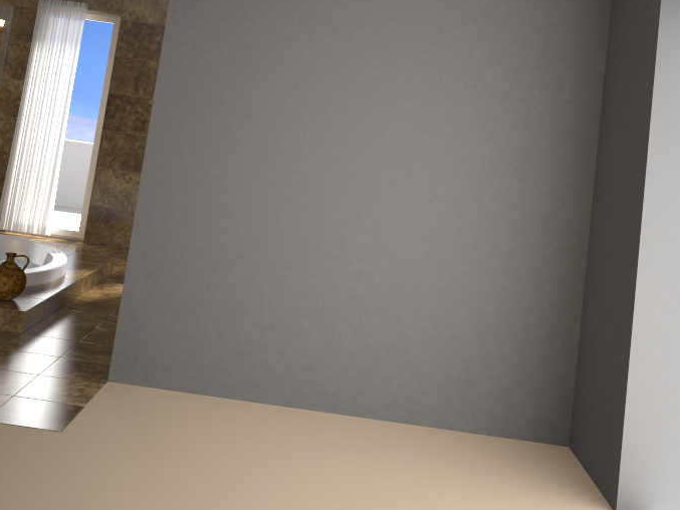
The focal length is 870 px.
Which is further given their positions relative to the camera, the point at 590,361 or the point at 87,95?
the point at 87,95

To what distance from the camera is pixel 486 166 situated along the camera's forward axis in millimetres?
4552

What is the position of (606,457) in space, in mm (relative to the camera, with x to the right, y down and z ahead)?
(1161, 846, 4170)

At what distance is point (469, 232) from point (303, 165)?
36.2 inches

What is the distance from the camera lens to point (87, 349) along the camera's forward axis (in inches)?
204

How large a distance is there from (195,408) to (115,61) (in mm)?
4714

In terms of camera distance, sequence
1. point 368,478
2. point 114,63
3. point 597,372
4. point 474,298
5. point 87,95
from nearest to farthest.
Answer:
point 368,478, point 597,372, point 474,298, point 114,63, point 87,95

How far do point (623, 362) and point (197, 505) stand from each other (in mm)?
1850

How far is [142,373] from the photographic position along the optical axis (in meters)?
4.70

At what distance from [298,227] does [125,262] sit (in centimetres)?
363

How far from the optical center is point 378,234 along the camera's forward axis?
460 centimetres

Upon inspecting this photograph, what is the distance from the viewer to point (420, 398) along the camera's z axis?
186 inches

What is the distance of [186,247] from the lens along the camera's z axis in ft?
15.1

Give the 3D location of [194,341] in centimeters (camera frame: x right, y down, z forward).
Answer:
(-74, 42, 468)

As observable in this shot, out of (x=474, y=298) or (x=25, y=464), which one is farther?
(x=474, y=298)

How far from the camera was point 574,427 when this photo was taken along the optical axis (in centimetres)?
468

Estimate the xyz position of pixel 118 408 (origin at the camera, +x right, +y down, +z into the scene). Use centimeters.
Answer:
(-103, 68, 437)

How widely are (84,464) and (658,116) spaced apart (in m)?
2.75

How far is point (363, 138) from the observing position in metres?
4.53

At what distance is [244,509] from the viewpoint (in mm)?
3547

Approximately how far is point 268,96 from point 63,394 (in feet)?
5.61

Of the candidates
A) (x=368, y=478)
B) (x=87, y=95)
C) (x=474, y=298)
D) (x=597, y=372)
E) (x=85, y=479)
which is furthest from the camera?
(x=87, y=95)

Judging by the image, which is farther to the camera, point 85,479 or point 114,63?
point 114,63
